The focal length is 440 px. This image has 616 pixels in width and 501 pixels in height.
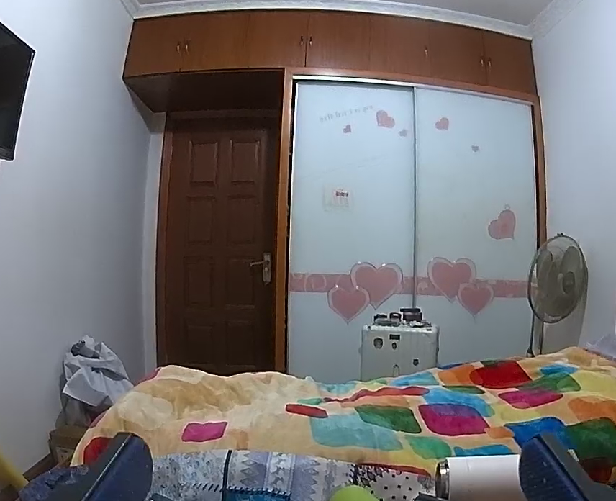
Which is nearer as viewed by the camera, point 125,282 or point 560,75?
point 560,75

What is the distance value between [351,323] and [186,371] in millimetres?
1382

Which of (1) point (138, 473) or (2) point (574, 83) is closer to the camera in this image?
(1) point (138, 473)

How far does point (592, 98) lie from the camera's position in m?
1.805

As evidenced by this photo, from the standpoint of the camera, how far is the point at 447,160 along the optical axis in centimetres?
239.5

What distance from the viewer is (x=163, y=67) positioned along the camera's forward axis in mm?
2402

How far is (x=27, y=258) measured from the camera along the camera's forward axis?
1528 millimetres

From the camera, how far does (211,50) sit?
240.9 cm

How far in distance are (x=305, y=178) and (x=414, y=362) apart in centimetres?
113.4

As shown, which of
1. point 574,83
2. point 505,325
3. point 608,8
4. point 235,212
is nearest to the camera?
point 608,8

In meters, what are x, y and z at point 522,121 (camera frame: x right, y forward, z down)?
(1.286, 2.407, -0.828)

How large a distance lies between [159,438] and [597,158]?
7.107 ft

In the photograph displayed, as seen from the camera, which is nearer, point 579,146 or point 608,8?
point 608,8

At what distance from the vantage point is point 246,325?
2923 millimetres

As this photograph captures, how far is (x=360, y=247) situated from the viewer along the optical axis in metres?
2.374

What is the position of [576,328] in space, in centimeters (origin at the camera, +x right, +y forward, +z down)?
(138.5, 196.5, 36.9)

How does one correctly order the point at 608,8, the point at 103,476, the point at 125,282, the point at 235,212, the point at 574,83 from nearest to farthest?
1. the point at 103,476
2. the point at 608,8
3. the point at 574,83
4. the point at 125,282
5. the point at 235,212

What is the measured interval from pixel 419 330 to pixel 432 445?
1192 millimetres

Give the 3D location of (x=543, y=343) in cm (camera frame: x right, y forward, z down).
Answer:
(132.4, 219.8, 49.5)

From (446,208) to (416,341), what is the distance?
830mm

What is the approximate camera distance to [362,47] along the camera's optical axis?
2.417m

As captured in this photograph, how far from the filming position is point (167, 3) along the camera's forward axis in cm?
240.1

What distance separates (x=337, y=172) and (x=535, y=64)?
1.503 metres
